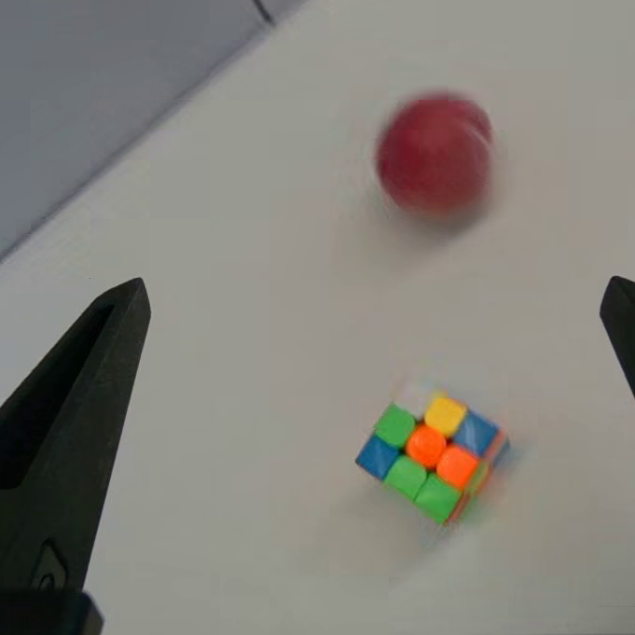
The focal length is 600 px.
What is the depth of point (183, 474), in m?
0.415
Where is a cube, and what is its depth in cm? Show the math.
Position in the image: (434, 448)
Endpoints: (401, 494), (465, 404)
Size in pixels = √((465 - 401)² + (494 - 404)²) = 110 px
Real size ≈ 5.5 cm
Distance = focal length · real size / size in pixels = 600 · 5.5 / 110 = 30.0 cm
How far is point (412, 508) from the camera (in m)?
0.355
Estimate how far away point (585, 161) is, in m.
0.377
